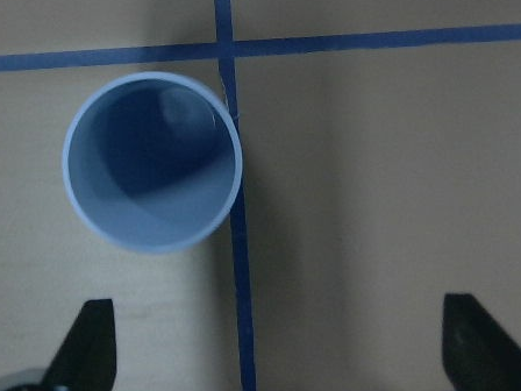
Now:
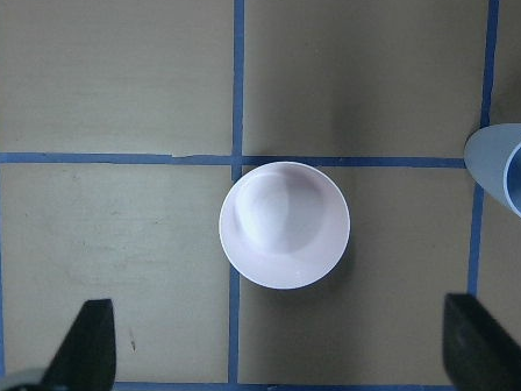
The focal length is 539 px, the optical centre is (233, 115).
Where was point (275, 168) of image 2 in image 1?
out of view
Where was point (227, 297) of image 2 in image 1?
out of view
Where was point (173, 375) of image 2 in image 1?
out of view
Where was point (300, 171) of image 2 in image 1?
out of view
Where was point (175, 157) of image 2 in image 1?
out of view
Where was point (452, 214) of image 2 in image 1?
out of view
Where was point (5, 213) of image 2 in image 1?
out of view
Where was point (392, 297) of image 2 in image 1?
out of view
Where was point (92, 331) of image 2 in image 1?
on the gripper
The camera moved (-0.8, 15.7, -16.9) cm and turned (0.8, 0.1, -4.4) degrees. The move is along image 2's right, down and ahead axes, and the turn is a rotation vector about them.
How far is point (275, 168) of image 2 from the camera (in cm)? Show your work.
In image 1: out of view, so can't triangulate
Estimated depth ~ 51.2 cm
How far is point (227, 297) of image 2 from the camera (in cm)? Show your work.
In image 1: out of view, so can't triangulate
Estimated depth ~ 54.3 cm
